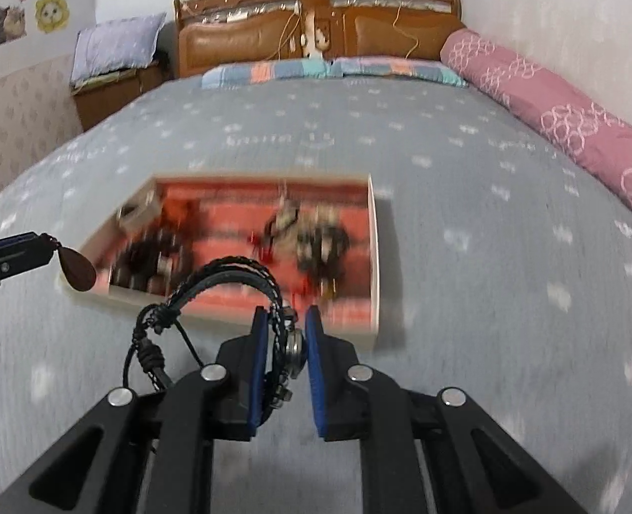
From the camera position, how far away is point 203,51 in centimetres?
145.0

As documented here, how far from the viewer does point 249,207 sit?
400 millimetres

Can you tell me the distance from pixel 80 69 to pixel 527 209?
2307mm

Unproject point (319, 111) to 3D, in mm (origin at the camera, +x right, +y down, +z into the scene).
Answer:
(16, -393, 774)

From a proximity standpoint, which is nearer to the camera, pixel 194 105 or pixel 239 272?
pixel 239 272

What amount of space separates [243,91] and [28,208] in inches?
35.87

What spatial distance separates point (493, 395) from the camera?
0.196 m

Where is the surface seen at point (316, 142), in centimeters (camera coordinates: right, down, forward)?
(0.4, -22.6, 58.5)

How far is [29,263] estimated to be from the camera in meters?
0.126

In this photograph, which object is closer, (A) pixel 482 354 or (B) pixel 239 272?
(B) pixel 239 272

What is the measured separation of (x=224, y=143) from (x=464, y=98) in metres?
0.902

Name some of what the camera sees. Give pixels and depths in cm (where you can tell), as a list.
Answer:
- metal bead (295,348): 10.5 cm
- dark brown teardrop pendant (76,273): 14.7 cm
- black braided bracelet (234,278)

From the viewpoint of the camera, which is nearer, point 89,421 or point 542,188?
point 89,421

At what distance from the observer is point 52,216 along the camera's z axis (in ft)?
1.330

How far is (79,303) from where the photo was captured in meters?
0.267

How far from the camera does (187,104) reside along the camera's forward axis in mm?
975

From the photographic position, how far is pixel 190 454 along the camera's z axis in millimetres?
50

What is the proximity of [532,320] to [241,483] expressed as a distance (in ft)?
0.927
